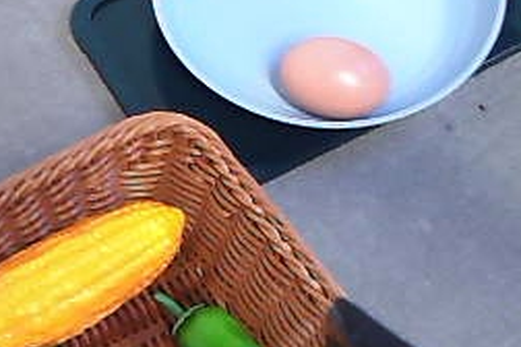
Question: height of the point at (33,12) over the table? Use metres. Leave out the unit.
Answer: 0.00

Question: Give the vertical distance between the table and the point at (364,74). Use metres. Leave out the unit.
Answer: 0.05

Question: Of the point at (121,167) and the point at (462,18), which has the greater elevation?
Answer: point at (121,167)

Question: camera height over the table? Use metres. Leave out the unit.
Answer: 0.47

